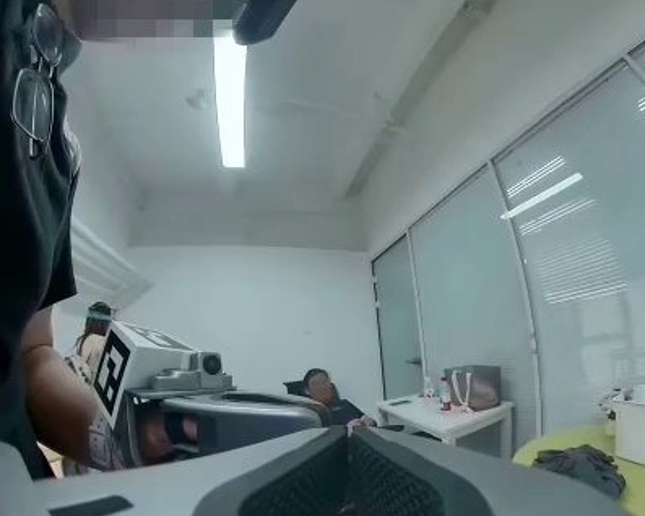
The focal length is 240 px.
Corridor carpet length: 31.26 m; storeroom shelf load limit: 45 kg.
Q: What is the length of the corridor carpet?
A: The corridor carpet is 31.26 m long.
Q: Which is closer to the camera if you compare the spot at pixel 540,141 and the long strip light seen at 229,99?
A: Pretty sure it's the spot at pixel 540,141.
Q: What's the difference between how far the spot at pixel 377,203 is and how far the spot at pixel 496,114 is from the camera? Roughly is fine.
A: 1.7 metres farther.
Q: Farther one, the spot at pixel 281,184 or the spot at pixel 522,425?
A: It would be the spot at pixel 281,184.
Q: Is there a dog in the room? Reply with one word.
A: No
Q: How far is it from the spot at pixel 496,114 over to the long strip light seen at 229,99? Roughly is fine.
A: About 1.8 metres apart.
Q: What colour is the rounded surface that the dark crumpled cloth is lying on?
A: Yellow-green
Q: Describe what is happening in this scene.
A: The view looks up from low down in a white room with a bright ceiling light and frosted glass panels along the right side. A person in dark clothing stands close by on the left, next to a device with a black-and-white marker cube and a small camera. Further back, one person is leaning back in a seat near a small white table, and another with long hair is at the left.
